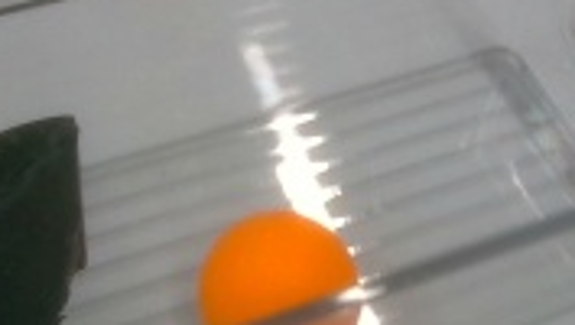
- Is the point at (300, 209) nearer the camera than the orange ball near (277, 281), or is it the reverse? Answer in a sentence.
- In the comparison between the point at (300, 209) and the orange ball near (277, 281), the closer to the camera is the orange ball near (277, 281).
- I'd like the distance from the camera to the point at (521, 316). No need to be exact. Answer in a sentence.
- From where the picture was taken, the point at (521, 316) is about 20 cm away.
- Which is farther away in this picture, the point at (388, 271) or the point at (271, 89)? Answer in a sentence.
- In terms of distance to the camera, between the point at (388, 271) and the point at (271, 89) the larger belongs to the point at (271, 89).
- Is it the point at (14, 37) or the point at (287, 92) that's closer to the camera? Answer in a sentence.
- The nearer to the camera, of the point at (14, 37) and the point at (287, 92), is the point at (14, 37).
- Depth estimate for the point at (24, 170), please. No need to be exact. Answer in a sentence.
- The point at (24, 170) appears at a camera distance of 7 cm.
